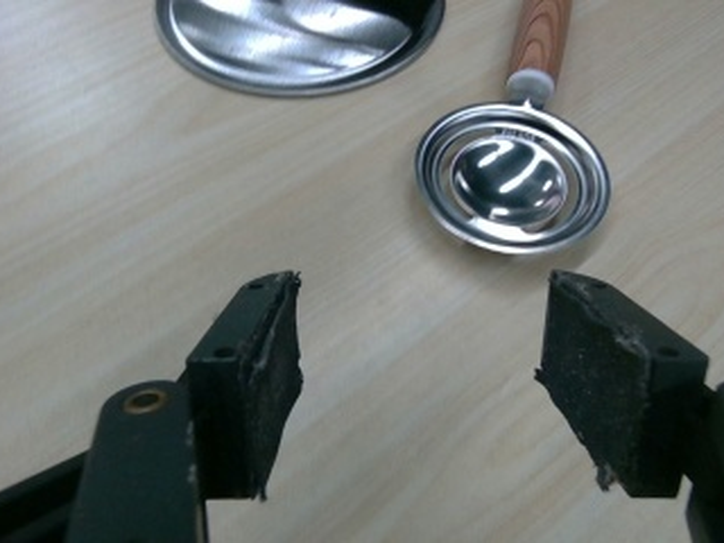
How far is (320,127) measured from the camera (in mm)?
240

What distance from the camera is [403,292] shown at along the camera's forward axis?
0.657 ft

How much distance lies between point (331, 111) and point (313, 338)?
12.0cm

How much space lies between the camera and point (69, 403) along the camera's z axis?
17.4 cm

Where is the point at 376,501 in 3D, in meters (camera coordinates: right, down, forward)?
(0.005, 0.076, 0.162)

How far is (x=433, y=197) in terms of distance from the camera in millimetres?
209

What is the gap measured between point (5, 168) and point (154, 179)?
0.069 meters

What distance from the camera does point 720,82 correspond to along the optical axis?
0.877 feet

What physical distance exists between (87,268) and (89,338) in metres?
0.031

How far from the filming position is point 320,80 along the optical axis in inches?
9.85

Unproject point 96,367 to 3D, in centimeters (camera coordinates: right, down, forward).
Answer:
(-9.6, 3.5, 18.0)

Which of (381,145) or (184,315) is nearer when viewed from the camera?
(184,315)

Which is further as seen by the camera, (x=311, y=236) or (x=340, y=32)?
(x=340, y=32)

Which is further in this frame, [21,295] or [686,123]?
[686,123]

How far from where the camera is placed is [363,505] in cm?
16.2

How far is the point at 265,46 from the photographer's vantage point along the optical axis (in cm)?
25.5

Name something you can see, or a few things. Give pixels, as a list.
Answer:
- scoop bowl (512, 177)

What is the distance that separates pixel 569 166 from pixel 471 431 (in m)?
0.127
